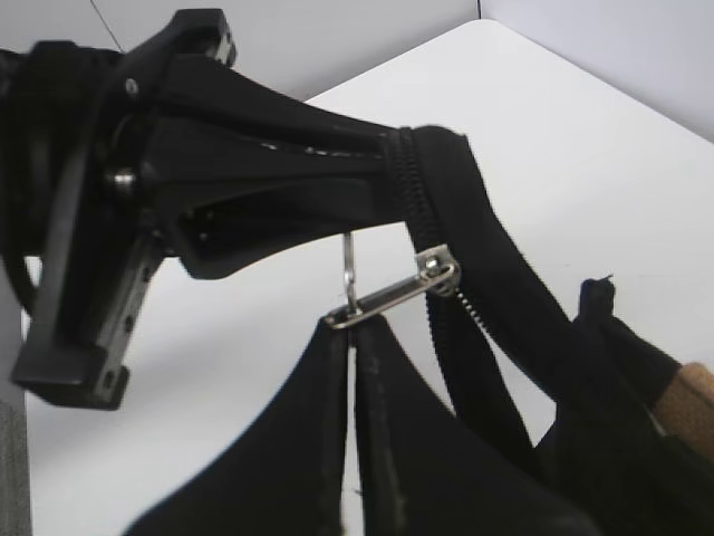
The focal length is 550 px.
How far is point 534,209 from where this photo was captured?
426mm

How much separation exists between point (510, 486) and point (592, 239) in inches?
14.39

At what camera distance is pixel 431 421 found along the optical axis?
0.257ft

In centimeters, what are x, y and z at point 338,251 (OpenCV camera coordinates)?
(-1.7, 0.3, 43.7)

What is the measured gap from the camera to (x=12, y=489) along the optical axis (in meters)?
0.38

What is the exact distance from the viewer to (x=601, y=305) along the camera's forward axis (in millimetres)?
155

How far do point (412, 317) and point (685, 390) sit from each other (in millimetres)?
248

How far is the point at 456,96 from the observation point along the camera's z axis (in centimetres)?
54.4

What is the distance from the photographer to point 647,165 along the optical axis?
16.73 inches

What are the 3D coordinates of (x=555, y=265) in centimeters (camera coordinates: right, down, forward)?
(13.8, 1.2, 38.8)

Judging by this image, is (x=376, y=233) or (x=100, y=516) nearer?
(x=100, y=516)

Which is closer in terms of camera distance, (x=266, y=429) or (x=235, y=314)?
(x=266, y=429)

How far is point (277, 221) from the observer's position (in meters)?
0.16

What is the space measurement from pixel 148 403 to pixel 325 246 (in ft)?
0.57

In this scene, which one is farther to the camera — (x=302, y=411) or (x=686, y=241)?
(x=686, y=241)

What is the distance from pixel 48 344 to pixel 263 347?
26.4 cm

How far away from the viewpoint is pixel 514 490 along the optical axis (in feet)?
0.20

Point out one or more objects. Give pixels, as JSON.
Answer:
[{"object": "zipper", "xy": [446, 239]}]
